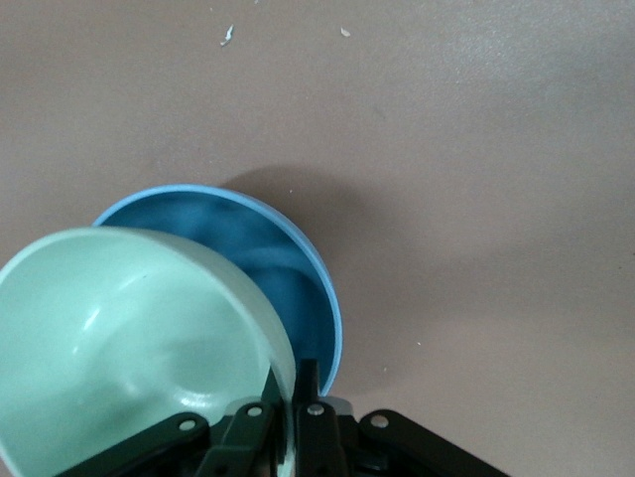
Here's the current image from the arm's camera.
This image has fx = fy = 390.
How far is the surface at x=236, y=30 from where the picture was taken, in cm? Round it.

Somewhere near 19 cm.

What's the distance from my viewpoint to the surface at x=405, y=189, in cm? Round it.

Around 19 cm.

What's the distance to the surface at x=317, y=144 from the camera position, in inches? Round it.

8 in or so.

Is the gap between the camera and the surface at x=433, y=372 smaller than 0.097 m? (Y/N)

N

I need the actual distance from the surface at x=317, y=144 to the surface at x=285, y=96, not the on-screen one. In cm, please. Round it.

The distance is about 3 cm.

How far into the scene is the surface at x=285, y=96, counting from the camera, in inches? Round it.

8 in, roughly.

